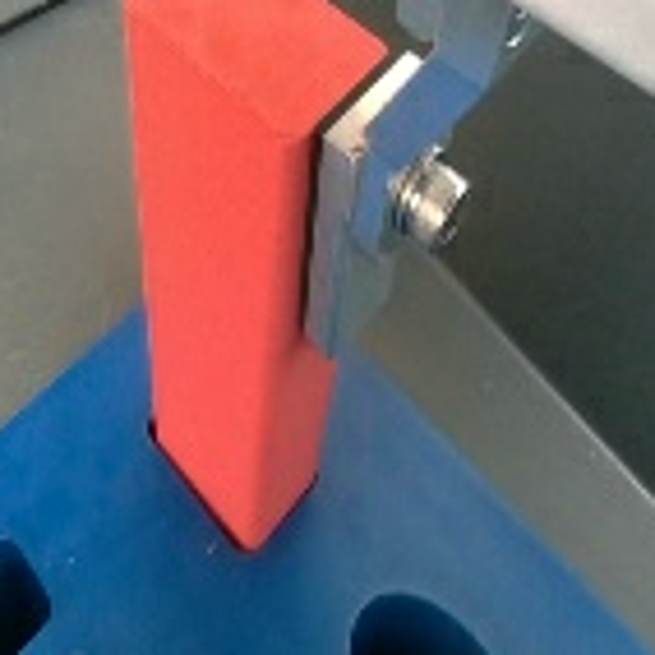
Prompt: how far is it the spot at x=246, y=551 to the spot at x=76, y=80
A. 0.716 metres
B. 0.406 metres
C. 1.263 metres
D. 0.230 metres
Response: D. 0.230 metres

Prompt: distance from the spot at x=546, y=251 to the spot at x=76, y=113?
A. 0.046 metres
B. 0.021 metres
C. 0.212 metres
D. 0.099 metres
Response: C. 0.212 metres

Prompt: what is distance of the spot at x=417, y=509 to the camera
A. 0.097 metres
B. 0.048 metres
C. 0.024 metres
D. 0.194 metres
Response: D. 0.194 metres

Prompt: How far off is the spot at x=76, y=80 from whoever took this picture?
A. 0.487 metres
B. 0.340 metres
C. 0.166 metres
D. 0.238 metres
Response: B. 0.340 metres

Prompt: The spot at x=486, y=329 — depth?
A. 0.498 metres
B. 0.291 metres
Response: B. 0.291 metres

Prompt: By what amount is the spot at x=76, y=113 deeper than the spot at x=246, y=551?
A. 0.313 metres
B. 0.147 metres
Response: B. 0.147 metres

